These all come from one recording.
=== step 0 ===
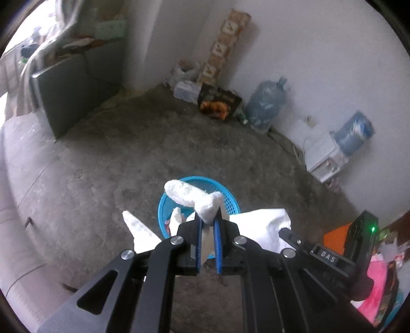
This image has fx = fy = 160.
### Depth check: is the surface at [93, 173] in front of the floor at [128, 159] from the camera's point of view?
Yes.

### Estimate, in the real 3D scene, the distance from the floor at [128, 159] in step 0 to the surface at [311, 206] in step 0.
49.7 in.

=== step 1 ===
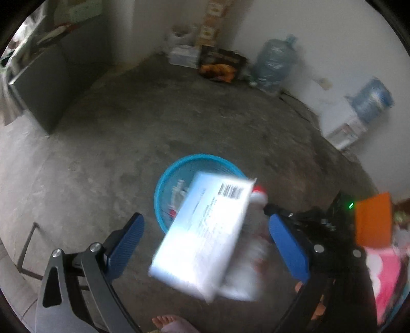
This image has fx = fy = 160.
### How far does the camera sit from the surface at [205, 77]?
33.5 in.

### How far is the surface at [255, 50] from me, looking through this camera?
35.7 in.

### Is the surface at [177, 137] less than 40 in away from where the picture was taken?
Yes.

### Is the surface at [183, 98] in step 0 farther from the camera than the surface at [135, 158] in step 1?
Yes.

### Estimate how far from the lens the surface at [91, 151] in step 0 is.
24.4 in.

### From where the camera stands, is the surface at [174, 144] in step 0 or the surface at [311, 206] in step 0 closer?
The surface at [174, 144] in step 0.

